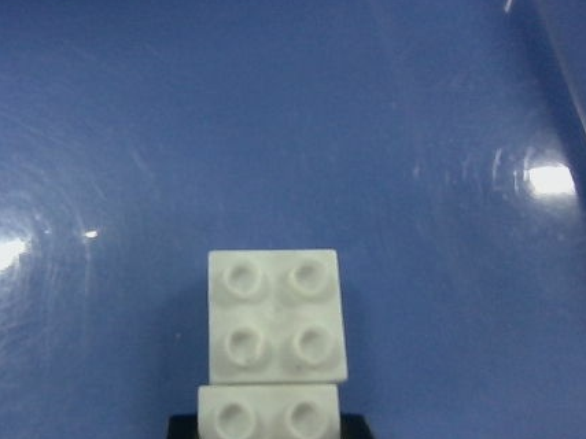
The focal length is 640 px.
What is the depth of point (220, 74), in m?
0.201
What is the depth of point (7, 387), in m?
0.164
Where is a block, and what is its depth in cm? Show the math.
Location: (276, 328)
Opposite edges: (209, 316), (341, 316)
Apparent size = 341 − 209 = 132 px
Real size ≈ 3.1 cm
Distance from the camera = focal length × real size ÷ apparent size = 640 × 3.1 ÷ 132 = 15.0 cm
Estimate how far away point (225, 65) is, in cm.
20.2
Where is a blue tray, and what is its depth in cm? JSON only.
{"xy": [47, 98], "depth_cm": 19.6}
